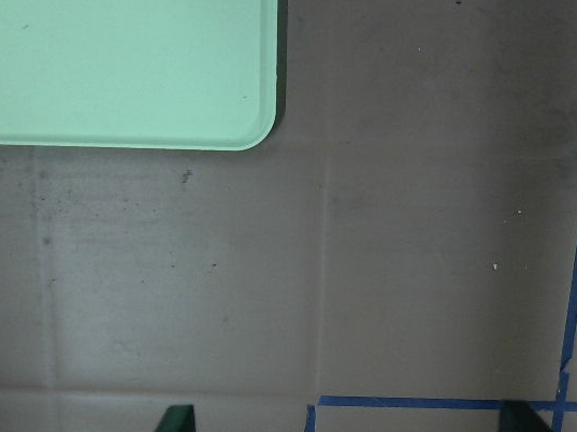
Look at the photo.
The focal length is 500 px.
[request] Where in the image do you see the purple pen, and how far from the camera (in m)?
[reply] I can't see the purple pen here.
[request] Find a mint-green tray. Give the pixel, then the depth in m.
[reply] column 113, row 62, 0.411 meters
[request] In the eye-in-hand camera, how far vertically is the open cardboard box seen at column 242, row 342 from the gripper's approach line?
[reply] I can't tell, because I don't see any open cardboard box.
